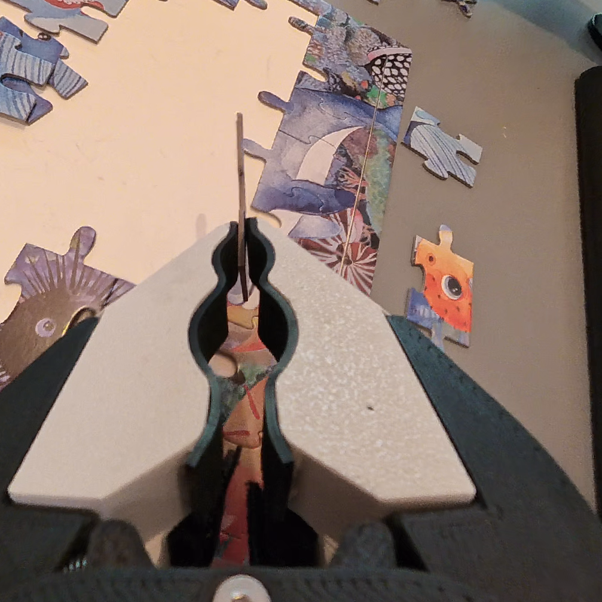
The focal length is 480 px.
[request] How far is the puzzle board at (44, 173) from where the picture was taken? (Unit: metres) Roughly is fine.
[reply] Approximately 0.17 m.
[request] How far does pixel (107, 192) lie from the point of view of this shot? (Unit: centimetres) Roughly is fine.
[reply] Approximately 18 cm.
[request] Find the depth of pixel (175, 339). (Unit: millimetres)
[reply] Approximately 88 mm.
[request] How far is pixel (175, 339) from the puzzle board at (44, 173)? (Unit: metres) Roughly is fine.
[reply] Approximately 0.13 m.
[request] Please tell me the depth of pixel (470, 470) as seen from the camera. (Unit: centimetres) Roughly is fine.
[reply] Approximately 7 cm.
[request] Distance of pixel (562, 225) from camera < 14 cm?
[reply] No.
